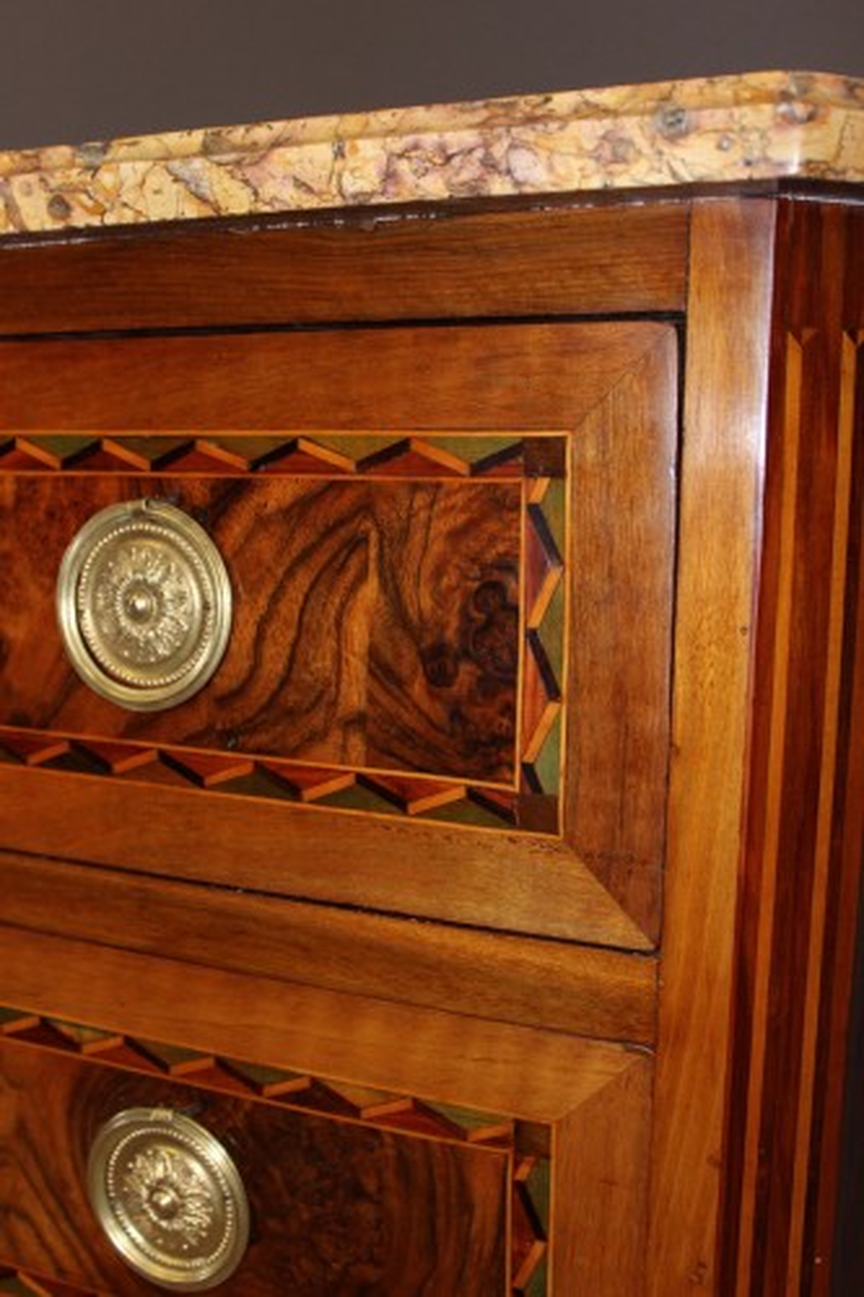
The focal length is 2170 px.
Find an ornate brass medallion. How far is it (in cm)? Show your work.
Position in the image: (144, 605)
Edge pixels: (136, 501), (154, 709)
Size in pixels = sqrt((154 - 136)^2 + (709 - 501)^2) = 209 px
Actual size ≈ 6.5 cm
Distance = focal length * actual size / size in pixels = 2170 * 6.5 / 209 = 67.5 cm
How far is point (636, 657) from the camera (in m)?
0.62
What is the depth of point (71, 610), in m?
0.69
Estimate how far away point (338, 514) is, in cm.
64.8
